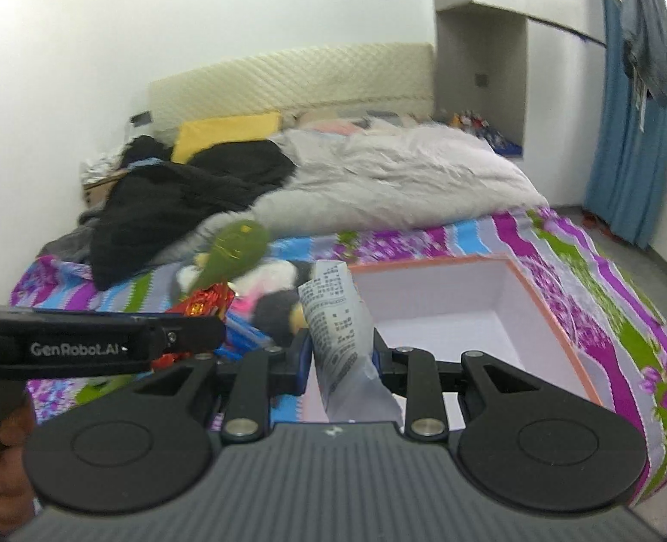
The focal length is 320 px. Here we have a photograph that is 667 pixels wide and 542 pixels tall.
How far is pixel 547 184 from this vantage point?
5.588ft

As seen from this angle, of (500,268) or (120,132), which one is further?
(120,132)

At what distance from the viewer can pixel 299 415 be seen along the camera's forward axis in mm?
400

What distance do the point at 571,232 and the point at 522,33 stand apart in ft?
4.49

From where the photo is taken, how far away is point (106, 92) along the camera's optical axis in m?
1.51

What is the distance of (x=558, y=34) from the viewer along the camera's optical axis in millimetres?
1096

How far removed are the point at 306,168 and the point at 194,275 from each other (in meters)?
0.59

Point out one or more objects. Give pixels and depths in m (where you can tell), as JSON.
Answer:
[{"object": "black garment", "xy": [180, 200], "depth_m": 0.689}, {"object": "grey duvet", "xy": [395, 174], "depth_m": 0.911}, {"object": "pale grey printed pouch", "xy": [339, 324], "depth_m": 0.121}, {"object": "yellow pillow", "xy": [228, 131], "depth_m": 1.636}, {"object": "red packet", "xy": [206, 303], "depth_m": 0.181}, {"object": "striped sheet", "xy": [610, 329]}]

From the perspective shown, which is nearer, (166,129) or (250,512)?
(250,512)

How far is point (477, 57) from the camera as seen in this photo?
159.6cm

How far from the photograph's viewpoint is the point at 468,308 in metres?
0.52

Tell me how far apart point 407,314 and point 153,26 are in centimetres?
226.0

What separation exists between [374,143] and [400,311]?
2.598 feet

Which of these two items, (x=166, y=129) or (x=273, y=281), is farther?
(x=166, y=129)

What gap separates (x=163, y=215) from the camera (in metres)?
0.66

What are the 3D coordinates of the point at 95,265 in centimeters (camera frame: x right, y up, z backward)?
(-60.8, 0.8, -65.2)

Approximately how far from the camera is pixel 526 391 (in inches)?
2.44

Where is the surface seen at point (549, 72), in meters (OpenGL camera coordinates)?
(1.258, 1.136, -1.257)
